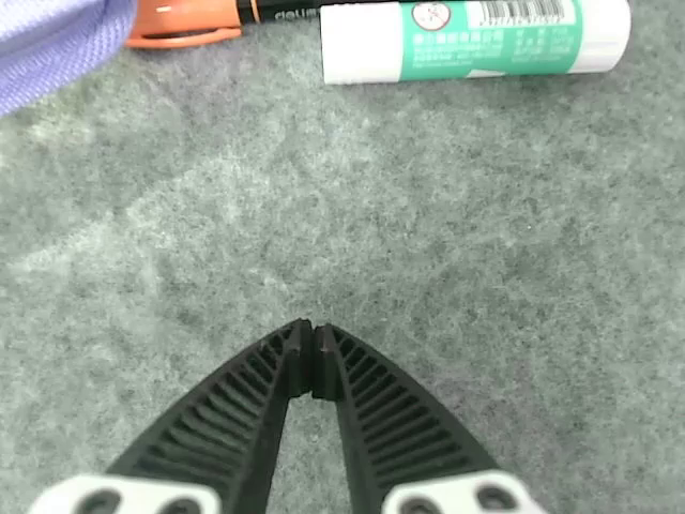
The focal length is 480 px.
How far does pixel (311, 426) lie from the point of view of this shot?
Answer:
5.1in
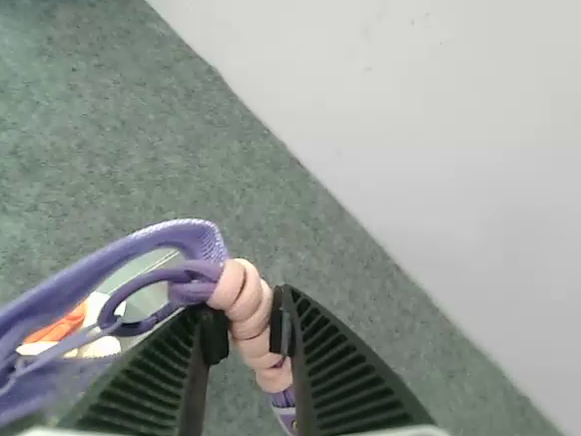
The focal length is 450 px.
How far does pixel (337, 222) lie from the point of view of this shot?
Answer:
18.0in
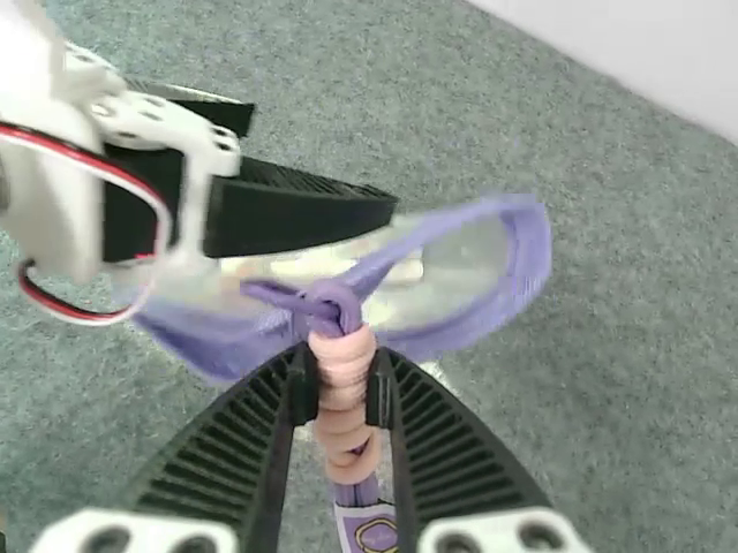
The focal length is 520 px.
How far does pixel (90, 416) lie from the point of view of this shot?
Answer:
12.4in
